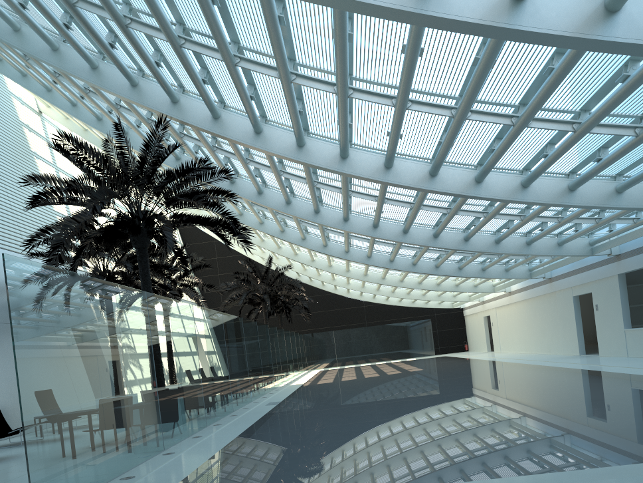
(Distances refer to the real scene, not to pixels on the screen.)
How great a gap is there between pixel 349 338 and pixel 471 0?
118 feet

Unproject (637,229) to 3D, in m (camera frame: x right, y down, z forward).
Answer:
(9.06, -0.33, 16.96)

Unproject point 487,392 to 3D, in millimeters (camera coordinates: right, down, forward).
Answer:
(3748, 3362, 12643)

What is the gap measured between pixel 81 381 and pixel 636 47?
7131 millimetres

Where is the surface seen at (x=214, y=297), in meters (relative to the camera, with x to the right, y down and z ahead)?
(-8.03, 4.21, 43.57)

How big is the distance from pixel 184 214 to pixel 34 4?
195 inches

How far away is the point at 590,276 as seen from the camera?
20.3 m

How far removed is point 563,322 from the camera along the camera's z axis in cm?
2304

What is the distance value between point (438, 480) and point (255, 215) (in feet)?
62.0

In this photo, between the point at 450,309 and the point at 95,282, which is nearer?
the point at 95,282

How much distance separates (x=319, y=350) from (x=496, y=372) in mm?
23901

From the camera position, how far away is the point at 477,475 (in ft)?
17.5

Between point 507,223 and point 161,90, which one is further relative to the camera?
point 507,223

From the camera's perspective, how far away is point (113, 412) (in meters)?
7.48

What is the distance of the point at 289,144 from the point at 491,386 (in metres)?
7.55

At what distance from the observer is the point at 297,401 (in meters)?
16.2

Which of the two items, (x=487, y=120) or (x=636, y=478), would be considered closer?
(x=636, y=478)

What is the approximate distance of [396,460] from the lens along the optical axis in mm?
6476

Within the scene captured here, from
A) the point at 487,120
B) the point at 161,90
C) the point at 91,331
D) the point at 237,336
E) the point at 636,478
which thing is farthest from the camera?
the point at 237,336

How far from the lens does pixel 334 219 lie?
18750 mm

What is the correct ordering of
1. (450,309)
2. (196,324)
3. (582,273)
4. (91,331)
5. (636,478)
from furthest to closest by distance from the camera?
1. (450,309)
2. (582,273)
3. (196,324)
4. (91,331)
5. (636,478)

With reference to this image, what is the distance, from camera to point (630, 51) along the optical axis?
6.55 m

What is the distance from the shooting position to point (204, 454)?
8501mm
